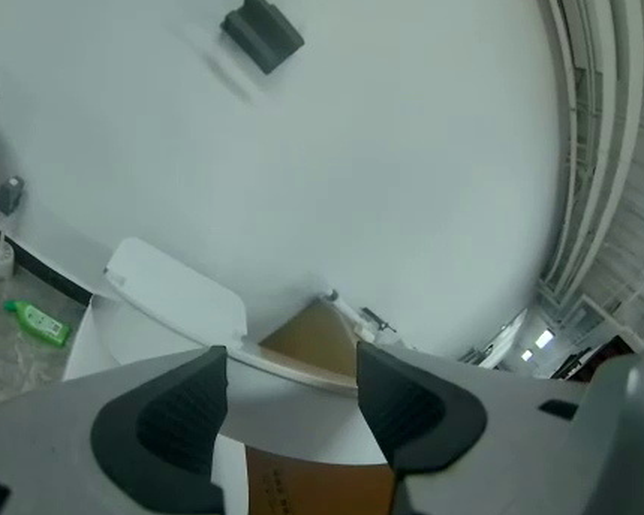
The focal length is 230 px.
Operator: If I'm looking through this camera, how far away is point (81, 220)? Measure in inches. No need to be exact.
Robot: ~17 inches
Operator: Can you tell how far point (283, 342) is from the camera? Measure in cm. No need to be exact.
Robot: ~95 centimeters
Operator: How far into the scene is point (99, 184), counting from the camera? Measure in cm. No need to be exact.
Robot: ~41 centimeters
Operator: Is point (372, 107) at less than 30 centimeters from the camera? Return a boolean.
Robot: false
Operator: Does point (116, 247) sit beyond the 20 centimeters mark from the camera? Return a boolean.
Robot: true
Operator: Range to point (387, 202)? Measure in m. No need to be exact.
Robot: ~0.82 meters
